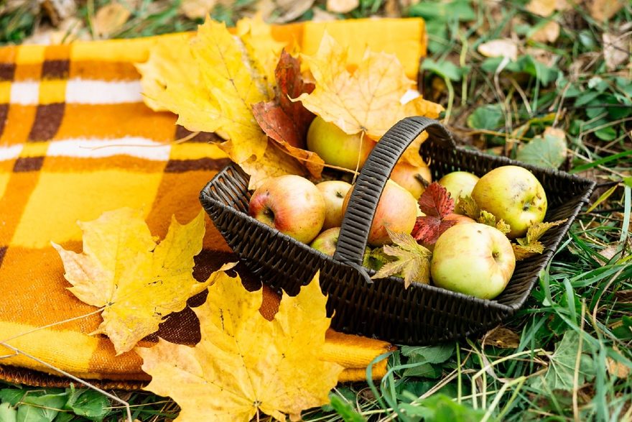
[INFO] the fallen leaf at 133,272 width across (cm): 12.8
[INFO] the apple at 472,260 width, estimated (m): 0.068
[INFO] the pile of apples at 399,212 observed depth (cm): 74.7
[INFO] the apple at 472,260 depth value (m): 0.719
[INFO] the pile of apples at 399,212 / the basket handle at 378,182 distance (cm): 5.5
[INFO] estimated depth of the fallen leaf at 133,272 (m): 0.799
